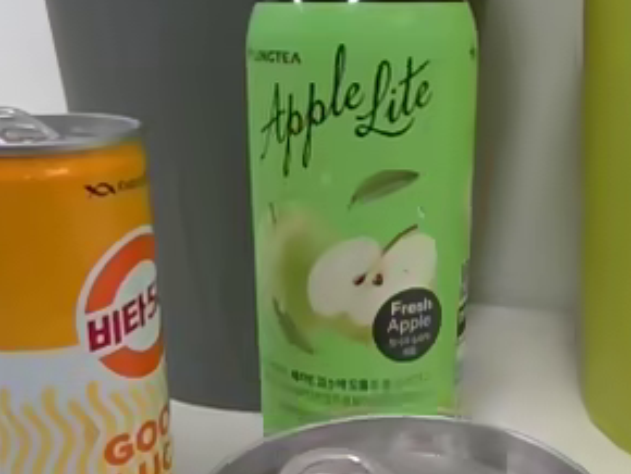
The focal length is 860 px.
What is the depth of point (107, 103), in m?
0.314
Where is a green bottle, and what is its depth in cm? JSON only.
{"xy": [360, 81], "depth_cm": 20.8}
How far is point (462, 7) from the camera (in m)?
0.219
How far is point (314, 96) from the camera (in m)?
0.211
